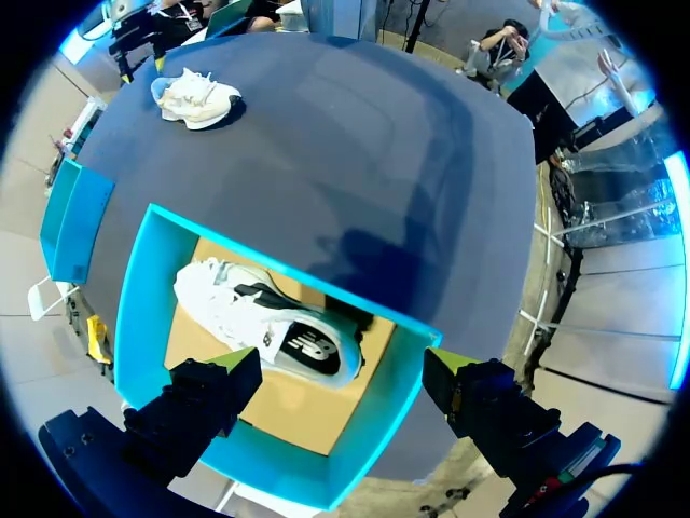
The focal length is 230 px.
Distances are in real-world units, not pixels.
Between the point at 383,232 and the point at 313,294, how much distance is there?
0.143m

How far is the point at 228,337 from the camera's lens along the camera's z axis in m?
0.237

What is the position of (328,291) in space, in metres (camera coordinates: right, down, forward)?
(-0.013, 0.025, 0.201)

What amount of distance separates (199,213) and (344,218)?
0.262 metres

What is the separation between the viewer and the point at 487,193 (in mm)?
366

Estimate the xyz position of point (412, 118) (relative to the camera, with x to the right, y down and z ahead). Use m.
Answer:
(0.140, -0.294, 0.377)

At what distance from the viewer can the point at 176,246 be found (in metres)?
0.284

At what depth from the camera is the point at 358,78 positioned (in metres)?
0.387

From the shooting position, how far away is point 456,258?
351 millimetres

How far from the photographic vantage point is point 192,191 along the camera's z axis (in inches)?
13.83

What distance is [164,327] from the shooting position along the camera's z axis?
30.1cm

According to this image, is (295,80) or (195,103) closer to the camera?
(195,103)

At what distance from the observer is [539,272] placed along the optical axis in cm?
113.2

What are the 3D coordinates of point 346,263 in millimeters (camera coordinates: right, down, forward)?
(5, 0, 344)

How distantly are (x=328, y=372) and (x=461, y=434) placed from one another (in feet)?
0.760

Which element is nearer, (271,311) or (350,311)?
(271,311)

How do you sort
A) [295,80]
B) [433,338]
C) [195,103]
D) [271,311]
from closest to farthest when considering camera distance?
1. [433,338]
2. [271,311]
3. [195,103]
4. [295,80]

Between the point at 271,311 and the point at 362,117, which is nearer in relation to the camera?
the point at 271,311

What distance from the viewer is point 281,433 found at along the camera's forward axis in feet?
1.002

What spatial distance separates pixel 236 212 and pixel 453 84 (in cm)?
59.4

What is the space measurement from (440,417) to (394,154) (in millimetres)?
483

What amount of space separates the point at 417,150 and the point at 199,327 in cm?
49.8

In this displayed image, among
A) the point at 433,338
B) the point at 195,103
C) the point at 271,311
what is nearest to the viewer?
the point at 433,338
